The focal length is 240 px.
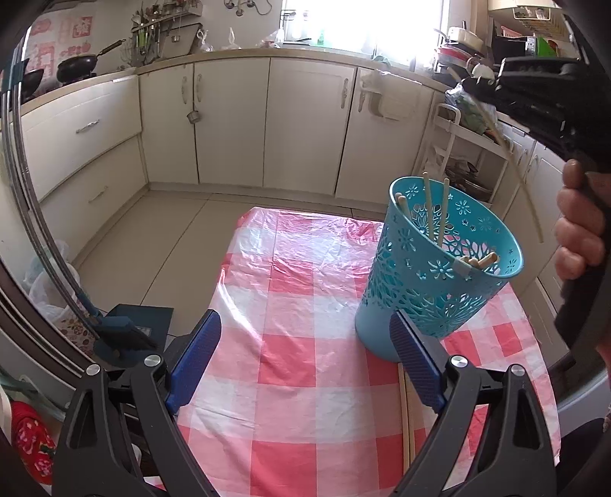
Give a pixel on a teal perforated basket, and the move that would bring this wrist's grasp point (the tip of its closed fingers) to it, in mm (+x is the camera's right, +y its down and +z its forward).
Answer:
(439,268), offset (81, -23, -7)

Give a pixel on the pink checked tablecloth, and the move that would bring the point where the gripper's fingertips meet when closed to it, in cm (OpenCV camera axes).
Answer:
[290,344], offset (-1.3, 6.3, 9.5)

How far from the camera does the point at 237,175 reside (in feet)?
3.73

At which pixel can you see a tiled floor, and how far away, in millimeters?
(153,245), 883 millimeters

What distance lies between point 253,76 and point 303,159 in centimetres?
46.4

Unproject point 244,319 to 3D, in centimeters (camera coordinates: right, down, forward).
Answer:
(-6.3, 7.6, 23.8)

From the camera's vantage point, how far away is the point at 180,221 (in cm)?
102.1

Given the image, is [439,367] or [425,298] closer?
[439,367]

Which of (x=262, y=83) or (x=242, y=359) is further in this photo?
(x=262, y=83)

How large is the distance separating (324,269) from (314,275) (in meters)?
0.02

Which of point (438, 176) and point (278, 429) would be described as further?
point (438, 176)

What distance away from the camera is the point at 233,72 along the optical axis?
780 millimetres

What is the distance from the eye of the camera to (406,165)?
1.02 meters

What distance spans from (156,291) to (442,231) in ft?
2.83

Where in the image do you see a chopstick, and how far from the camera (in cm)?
(403, 413), 17.2 cm

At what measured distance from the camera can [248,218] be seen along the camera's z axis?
0.37 meters

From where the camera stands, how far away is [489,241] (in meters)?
0.18

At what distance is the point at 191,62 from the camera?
72.9 cm

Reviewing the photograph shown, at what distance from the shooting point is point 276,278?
11.34 inches

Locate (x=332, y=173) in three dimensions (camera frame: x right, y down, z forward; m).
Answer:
(0.138, -0.361, 1.097)

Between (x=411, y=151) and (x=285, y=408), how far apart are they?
1127 mm
